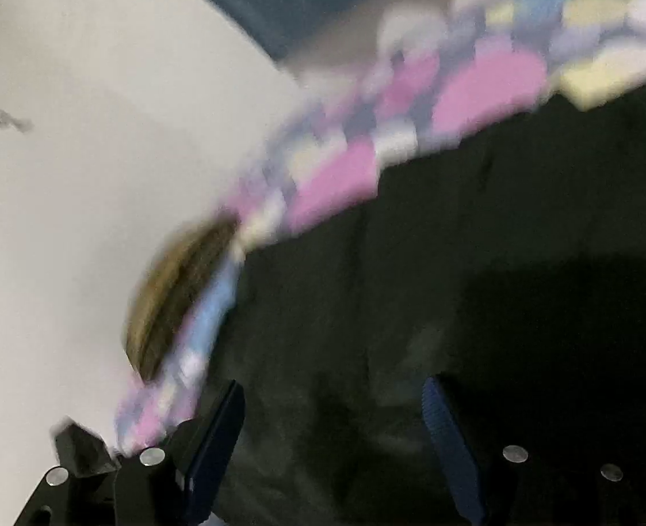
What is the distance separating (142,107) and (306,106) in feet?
2.195

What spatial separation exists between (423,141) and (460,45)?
0.205 meters

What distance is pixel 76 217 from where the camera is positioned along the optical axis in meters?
0.911

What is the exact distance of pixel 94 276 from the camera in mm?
929

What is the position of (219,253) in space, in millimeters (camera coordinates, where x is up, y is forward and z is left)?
(23, 707, 213)

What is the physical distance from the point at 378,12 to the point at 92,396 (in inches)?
50.52

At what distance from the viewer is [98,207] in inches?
38.01

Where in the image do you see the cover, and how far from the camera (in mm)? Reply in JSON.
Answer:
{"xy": [491, 77], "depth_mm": 328}

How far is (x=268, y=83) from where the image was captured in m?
0.906

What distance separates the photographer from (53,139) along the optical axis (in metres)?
0.856

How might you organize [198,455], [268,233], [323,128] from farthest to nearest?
[323,128] > [268,233] > [198,455]

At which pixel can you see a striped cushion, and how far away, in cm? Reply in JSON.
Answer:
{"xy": [179, 296], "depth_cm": 66.5}

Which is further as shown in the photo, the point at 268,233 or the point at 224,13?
the point at 224,13

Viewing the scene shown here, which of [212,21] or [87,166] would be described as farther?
[87,166]

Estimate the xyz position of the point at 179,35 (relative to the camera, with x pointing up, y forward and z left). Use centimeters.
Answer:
(67.0, 80.8, 41.8)

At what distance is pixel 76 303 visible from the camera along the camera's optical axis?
876mm

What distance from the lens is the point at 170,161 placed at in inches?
45.21

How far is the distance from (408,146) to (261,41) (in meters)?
0.605

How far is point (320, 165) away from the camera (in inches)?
21.44
